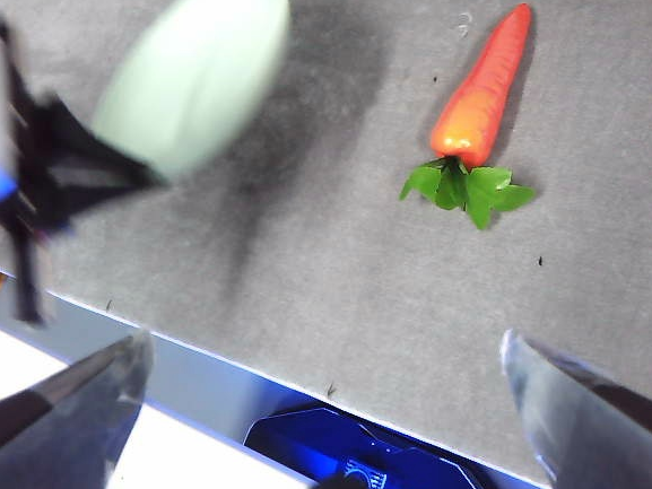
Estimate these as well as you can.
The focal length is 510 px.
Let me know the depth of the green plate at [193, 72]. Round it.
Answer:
38 centimeters
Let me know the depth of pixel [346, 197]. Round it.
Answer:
40 centimeters
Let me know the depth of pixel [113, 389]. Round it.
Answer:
11 centimeters
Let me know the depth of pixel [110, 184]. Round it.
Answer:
31 centimeters
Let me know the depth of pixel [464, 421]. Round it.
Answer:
32 centimeters
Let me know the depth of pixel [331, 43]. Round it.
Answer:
45 centimeters
